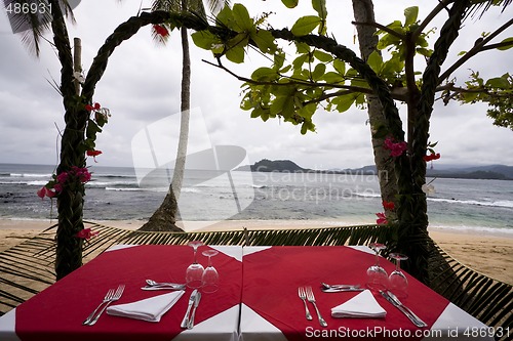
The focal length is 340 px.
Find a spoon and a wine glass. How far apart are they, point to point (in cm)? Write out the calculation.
Spoon: at (340, 286), depth ≈ 115.7 cm
Wine glass: at (194, 267), depth ≈ 118.3 cm
Gap in the image plane ≈ 51.1 cm
Depth gap = 118.3 - 115.7 = 2.6 cm
Total distance = √(gap in the image plane² + depth gap²) = √(51.1² + 2.6²) = 51.2 cm
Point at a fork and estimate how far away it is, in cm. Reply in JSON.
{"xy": [108, 303], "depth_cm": 100.6}
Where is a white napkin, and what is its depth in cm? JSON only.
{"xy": [147, 307], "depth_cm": 95.1}
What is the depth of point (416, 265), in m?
1.550
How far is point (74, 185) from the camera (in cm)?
164.5
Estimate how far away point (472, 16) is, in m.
1.388
